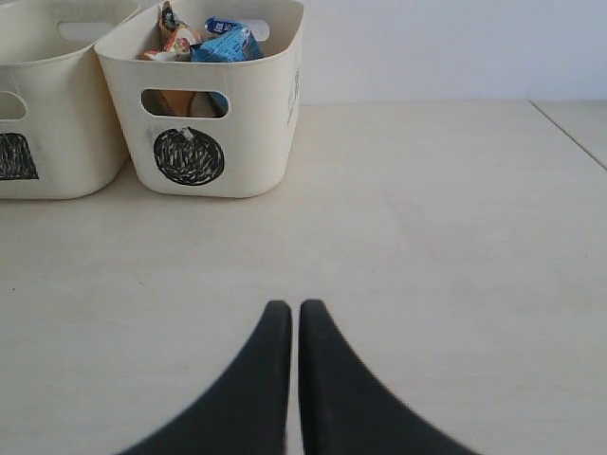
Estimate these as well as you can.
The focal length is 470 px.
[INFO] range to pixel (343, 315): 13.8 inches
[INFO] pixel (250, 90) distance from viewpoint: 15.6 inches
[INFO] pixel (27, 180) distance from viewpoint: 18.0 inches
